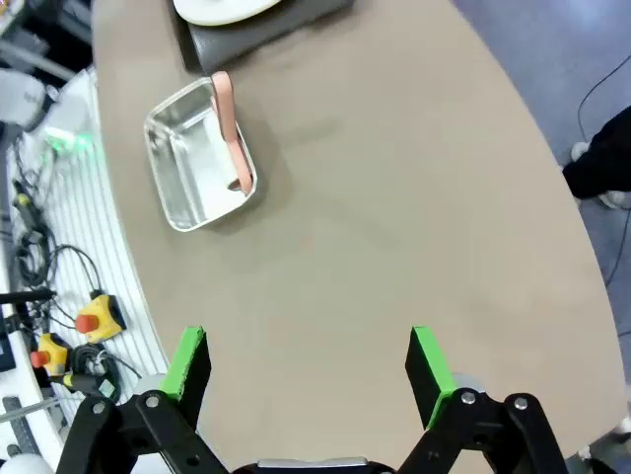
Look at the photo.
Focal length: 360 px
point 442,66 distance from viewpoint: 16 inches
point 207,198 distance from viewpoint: 18 inches
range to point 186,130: 19 inches
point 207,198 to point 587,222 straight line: 52 inches
